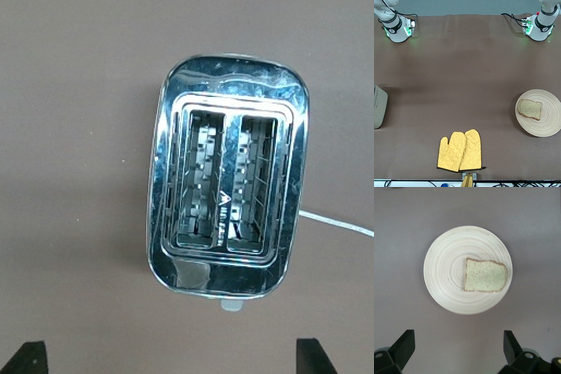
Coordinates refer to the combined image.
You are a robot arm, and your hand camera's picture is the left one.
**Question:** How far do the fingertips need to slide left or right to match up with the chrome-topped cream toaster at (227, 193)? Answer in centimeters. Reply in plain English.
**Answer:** It's 4.1 centimetres right.

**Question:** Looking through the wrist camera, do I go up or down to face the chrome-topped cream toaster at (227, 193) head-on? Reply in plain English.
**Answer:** Up, in the image.

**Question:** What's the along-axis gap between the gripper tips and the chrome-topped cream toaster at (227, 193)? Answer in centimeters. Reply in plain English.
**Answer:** 27.1 centimetres along the approach axis.

